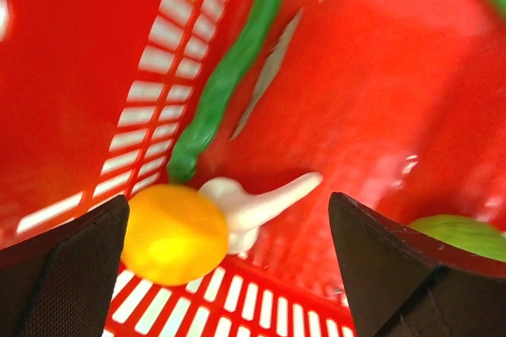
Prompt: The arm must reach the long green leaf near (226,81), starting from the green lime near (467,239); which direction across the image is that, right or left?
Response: left

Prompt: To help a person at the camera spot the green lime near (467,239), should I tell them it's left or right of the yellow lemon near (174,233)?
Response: right

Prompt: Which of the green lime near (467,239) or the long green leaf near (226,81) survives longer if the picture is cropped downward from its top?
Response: the green lime

